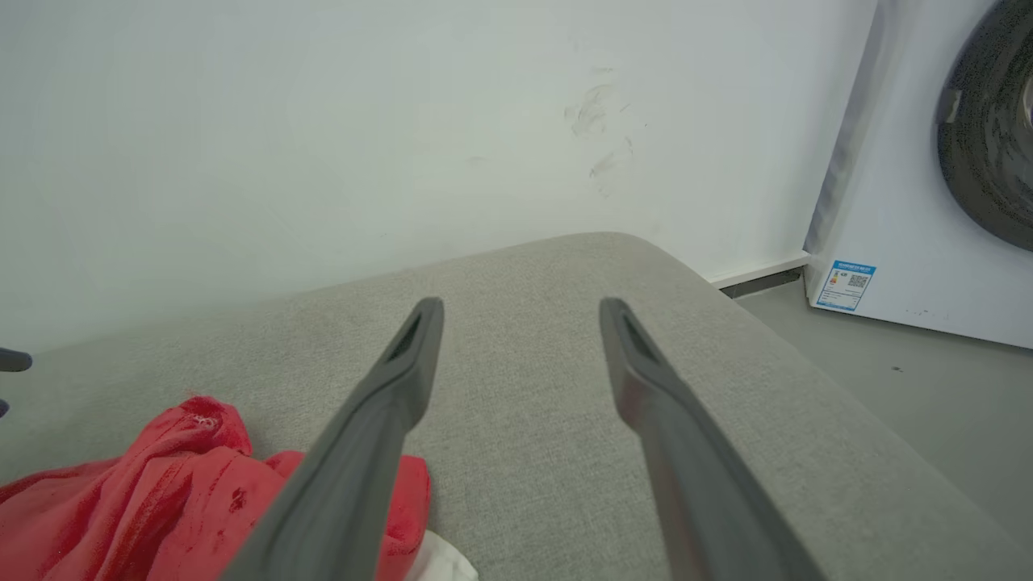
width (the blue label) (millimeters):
73
